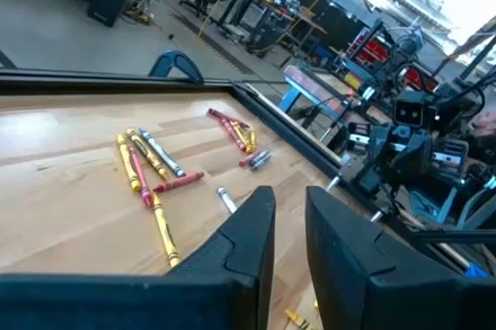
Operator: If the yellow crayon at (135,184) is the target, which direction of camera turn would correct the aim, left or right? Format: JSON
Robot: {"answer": "left"}
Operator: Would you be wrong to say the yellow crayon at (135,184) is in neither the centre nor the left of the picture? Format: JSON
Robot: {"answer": "yes"}
